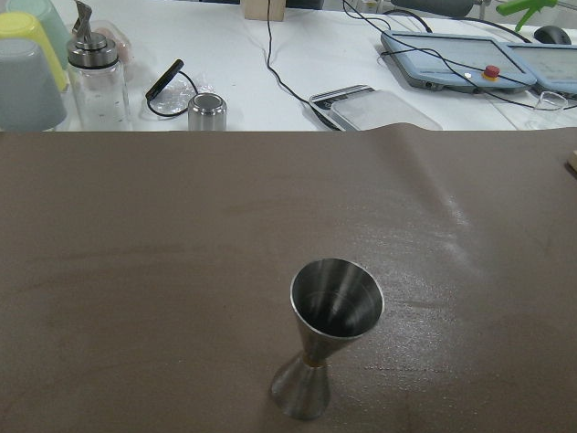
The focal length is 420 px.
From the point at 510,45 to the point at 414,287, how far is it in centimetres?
93.1

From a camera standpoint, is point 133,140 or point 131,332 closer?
point 131,332

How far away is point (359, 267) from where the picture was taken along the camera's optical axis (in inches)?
8.86

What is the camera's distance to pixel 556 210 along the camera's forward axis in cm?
47.8

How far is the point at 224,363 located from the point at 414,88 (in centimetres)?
74.4

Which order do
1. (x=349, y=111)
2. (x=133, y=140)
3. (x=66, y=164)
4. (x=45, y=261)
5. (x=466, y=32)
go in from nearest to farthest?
1. (x=45, y=261)
2. (x=66, y=164)
3. (x=133, y=140)
4. (x=349, y=111)
5. (x=466, y=32)

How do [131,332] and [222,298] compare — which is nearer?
[131,332]

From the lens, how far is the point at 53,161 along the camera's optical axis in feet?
1.371

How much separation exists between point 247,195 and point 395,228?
0.150 m

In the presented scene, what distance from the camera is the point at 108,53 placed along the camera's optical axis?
471mm

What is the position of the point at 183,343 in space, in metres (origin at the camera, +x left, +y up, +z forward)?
(0.075, -0.091, 0.304)

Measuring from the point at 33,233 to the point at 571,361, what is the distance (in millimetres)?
454

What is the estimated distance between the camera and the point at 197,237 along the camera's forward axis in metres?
0.375

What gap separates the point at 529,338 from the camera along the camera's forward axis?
0.350m

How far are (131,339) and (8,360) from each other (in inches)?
3.03

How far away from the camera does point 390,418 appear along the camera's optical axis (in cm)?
28.7

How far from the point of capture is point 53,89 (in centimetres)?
48.8

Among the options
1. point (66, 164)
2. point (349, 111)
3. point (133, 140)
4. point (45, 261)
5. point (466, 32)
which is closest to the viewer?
point (45, 261)

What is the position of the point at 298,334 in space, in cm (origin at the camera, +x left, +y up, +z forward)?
(-0.7, -9.0, 32.3)

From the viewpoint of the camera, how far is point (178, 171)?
1.422 ft

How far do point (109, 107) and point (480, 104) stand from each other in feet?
2.334

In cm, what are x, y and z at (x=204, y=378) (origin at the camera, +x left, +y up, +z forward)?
(5.8, -11.1, 28.9)

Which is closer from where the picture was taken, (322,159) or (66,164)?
(66,164)
